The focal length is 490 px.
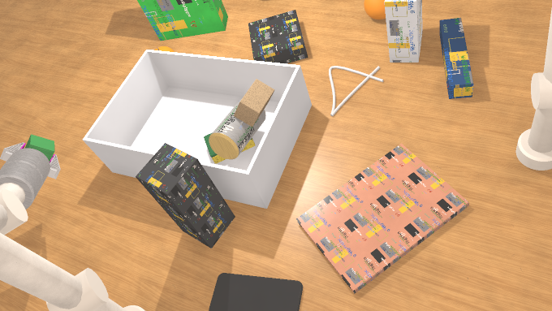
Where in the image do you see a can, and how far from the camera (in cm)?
(233, 135), 91.6 cm

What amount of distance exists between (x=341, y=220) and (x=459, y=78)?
1.201 feet

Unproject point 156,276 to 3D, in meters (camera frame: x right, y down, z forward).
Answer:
(-0.218, 0.220, 0.902)

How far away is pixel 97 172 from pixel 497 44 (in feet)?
2.98

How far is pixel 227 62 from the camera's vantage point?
3.354 feet

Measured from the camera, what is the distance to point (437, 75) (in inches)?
39.73

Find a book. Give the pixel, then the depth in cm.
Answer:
(381, 216), 84.5 cm

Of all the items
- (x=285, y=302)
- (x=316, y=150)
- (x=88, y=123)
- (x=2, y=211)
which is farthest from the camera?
(x=88, y=123)

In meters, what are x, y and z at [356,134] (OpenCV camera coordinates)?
(0.161, -0.042, 0.973)

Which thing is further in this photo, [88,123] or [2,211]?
[88,123]

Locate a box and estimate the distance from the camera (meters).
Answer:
[455,59], 0.968 meters

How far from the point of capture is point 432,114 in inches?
37.64

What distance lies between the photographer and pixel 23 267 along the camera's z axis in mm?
577

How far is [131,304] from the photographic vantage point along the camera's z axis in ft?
2.89

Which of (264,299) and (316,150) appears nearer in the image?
(264,299)

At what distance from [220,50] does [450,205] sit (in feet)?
2.26

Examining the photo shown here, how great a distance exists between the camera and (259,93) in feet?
3.05

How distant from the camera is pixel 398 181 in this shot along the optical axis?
2.871ft

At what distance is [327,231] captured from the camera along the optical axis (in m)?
0.85

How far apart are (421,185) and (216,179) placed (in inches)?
14.51
